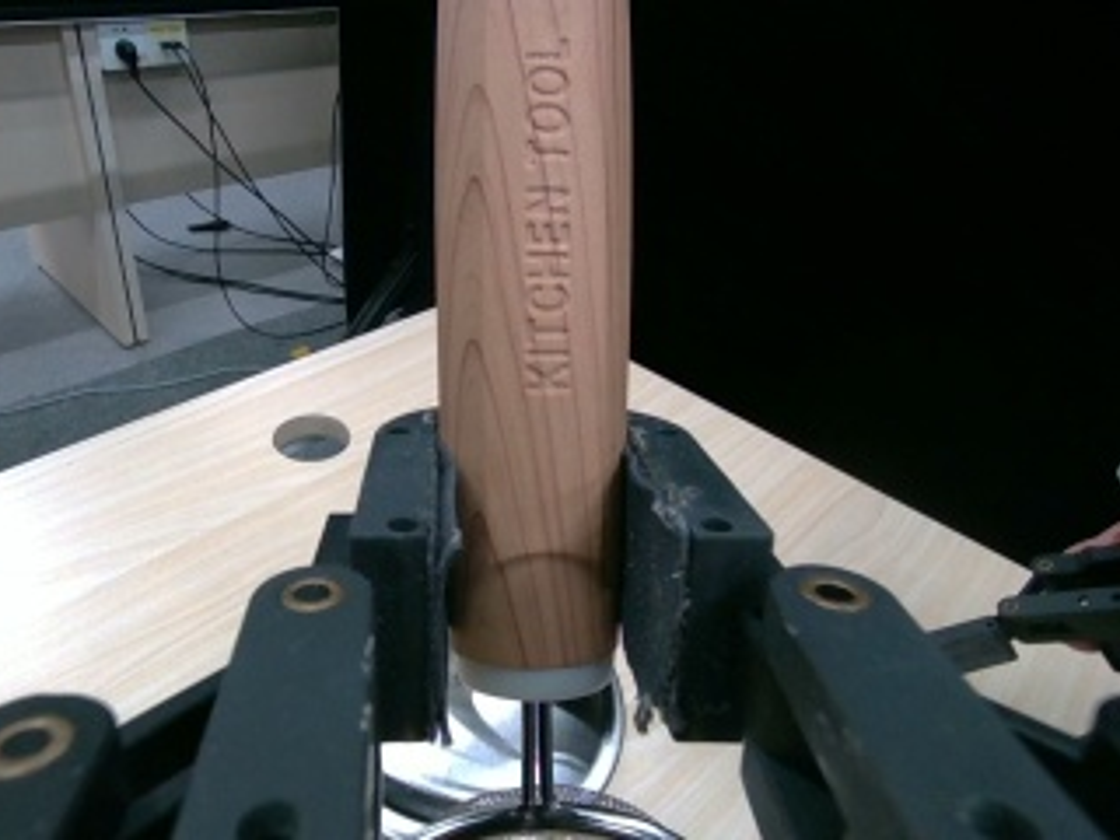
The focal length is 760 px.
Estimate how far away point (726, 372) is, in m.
1.014
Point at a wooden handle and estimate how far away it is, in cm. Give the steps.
Location: (533, 54)
Opposite edges: (442, 350), (628, 350)
Size in the image = 628 − 442 = 186 px
True size ≈ 2.3 cm
Distance = focal length × true size ÷ size in the image = 760 × 2.3 ÷ 186 = 9.4 cm
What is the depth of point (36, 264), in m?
2.015
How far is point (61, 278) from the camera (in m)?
1.890
